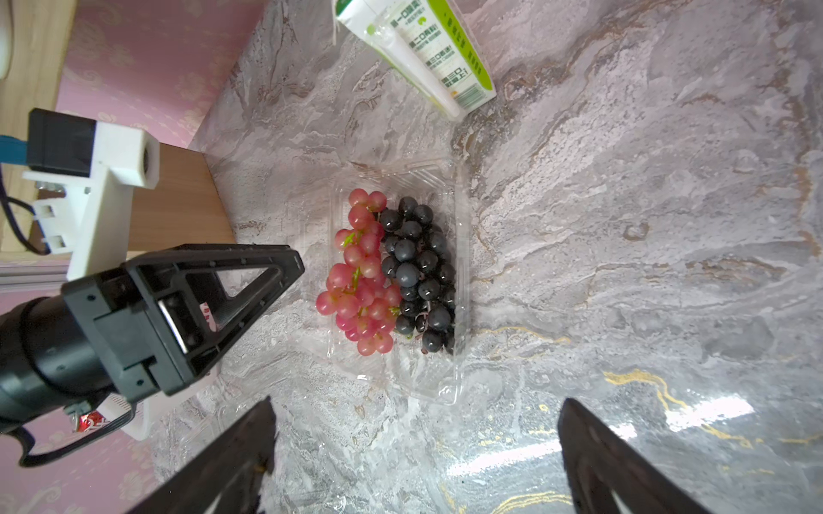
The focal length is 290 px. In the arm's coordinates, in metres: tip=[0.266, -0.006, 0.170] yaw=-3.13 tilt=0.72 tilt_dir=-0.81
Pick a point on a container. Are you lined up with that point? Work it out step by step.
Container: pixel (427, 377)
Spot straight below the gripper: (516, 326)
Gap right in the picture ≈ -0.084 m
Gap up in the picture ≈ -0.054 m
Picture right, in the arm's axes = (cos(yaw), sin(yaw)) = (cos(-3.13), sin(-3.13)) = (-1.000, -0.012)
Picture up, in the arm's axes = (-sin(yaw), cos(yaw)) = (0.012, -1.000)
Move = gap right · picture right + gap up · picture up = -0.084 · (-1.000, -0.012) + (-0.054) · (0.012, -1.000) = (0.083, 0.055) m
Goal = tip + move = (0.266, -0.006) + (0.083, 0.055) = (0.349, 0.049) m
Distance to move = √(0.083² + 0.055²) = 0.100 m
Lined up (within 0.02 m)? 0.100 ≥ 0.02, so no
